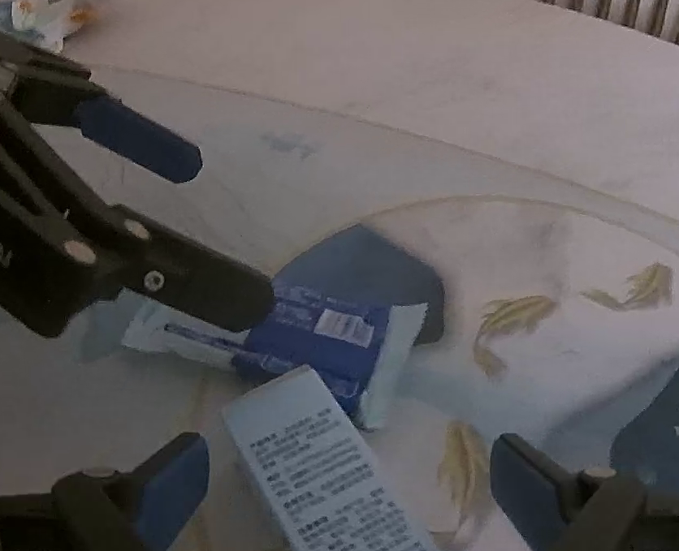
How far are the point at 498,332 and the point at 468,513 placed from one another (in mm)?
73

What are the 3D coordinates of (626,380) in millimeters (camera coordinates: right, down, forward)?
(103, 37, 198)

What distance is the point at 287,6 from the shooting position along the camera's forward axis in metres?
0.461

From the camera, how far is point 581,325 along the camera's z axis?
0.711ft

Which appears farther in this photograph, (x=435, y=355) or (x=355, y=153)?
(x=355, y=153)

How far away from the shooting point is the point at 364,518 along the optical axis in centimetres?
13.2

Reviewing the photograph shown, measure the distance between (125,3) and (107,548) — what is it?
1.762ft

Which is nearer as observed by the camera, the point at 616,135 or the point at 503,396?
the point at 503,396

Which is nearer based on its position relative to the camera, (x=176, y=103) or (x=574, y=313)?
(x=574, y=313)

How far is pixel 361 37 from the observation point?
1.344 ft

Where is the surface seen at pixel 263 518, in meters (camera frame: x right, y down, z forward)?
(-0.022, 0.068, 0.161)

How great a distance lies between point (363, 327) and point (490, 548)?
0.081m

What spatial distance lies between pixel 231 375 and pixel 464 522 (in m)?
0.089

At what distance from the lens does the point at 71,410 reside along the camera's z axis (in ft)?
0.614

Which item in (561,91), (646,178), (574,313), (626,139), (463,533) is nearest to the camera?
(463,533)

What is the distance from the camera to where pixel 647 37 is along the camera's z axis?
0.455 m

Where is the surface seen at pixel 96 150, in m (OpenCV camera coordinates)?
(-0.130, -0.068, 0.303)

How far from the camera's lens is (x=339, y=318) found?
0.652 ft

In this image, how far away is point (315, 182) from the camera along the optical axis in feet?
0.913

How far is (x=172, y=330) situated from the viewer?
197 millimetres

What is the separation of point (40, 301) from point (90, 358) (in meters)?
0.096

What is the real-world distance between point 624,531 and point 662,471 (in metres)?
0.124

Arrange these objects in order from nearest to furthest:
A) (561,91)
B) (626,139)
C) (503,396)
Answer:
(503,396) → (626,139) → (561,91)
